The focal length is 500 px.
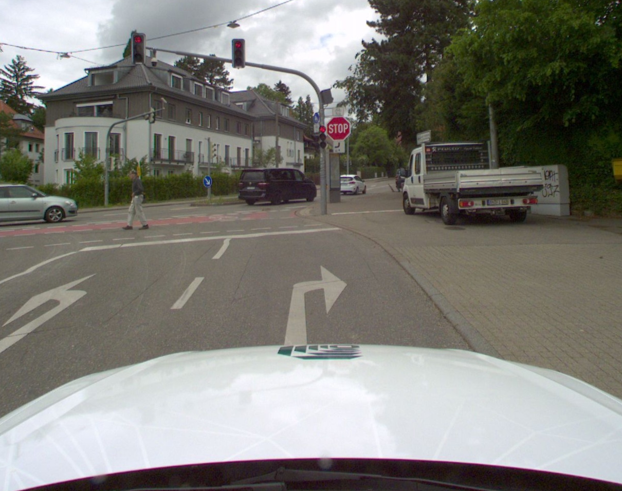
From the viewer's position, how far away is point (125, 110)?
4329cm

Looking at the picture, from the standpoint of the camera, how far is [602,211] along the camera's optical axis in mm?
13269

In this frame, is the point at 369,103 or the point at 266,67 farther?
the point at 369,103

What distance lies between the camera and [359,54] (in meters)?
27.4

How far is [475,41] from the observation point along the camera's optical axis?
12.3 m

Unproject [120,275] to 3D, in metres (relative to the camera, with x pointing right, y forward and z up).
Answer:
(-2.70, 7.26, -0.38)

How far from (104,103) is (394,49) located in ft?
96.9

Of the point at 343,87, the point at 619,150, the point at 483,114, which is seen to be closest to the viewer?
the point at 619,150

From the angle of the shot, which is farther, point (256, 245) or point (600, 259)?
point (256, 245)

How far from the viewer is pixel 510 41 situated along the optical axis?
1178 cm

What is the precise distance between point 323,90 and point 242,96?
190 feet

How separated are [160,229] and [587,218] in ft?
36.8

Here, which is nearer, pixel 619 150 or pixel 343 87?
pixel 619 150

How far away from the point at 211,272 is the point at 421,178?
8.96m

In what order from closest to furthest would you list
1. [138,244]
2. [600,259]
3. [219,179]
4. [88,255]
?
[600,259] < [88,255] < [138,244] < [219,179]

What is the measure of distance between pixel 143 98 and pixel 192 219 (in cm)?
3010

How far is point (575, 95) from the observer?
40.7 ft

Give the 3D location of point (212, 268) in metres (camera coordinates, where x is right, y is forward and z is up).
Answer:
(-1.48, 7.64, -0.30)

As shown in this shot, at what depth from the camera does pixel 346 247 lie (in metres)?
9.27

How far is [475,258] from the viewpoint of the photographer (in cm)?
765

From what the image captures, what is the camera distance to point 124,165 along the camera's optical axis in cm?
4041

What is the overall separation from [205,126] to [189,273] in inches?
1838

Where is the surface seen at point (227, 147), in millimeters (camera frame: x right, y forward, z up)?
(-9582, 56174, 11190)
